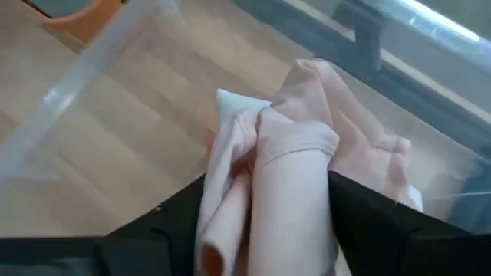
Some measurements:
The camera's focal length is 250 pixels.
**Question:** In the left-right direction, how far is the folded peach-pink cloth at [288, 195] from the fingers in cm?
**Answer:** 0.2cm to the right

